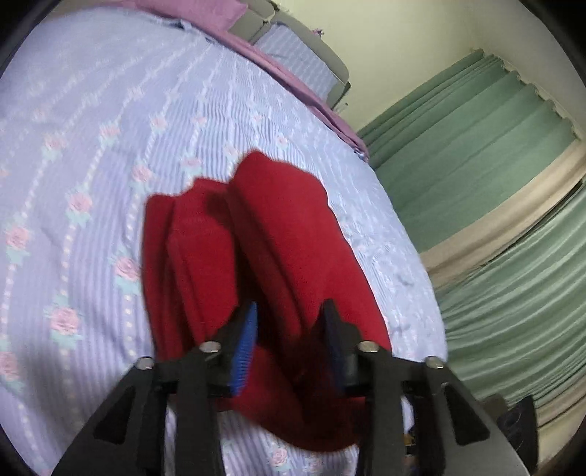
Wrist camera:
The point at (x=128, y=166) is how far from the camera? Use centimetres. Use a full sentence. Answer: Along the camera's viewing axis, the point at (x=128, y=166) is 16.0 centimetres out.
The point at (x=152, y=301) is how far from the camera? Use centimetres. Use a full sentence. Answer: Along the camera's viewing axis, the point at (x=152, y=301) is 13.0 centimetres out.
The point at (x=339, y=143) is how far from the camera? Use centimetres. Use a full sentence. Answer: Along the camera's viewing axis, the point at (x=339, y=143) is 76.4 centimetres out.
The point at (x=108, y=182) is how far from the camera? Use centimetres. Use a full sentence. Answer: Along the camera's viewing axis, the point at (x=108, y=182) is 14.2 centimetres out.
The point at (x=185, y=146) is how far from the camera? Use centimetres. Use a full sentence. Answer: Along the camera's viewing axis, the point at (x=185, y=146) is 22.3 centimetres out.
The point at (x=460, y=154) is how far from the camera? Use centimetres. Use a full sentence. Answer: Along the camera's viewing axis, the point at (x=460, y=154) is 131.7 centimetres out.
